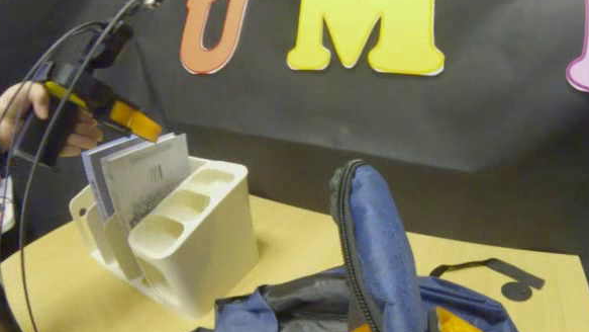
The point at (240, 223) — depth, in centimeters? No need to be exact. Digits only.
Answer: 54
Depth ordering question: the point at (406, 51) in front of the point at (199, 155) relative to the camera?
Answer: yes
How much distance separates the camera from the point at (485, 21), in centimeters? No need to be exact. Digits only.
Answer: 44
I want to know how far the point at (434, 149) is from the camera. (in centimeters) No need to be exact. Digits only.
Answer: 55
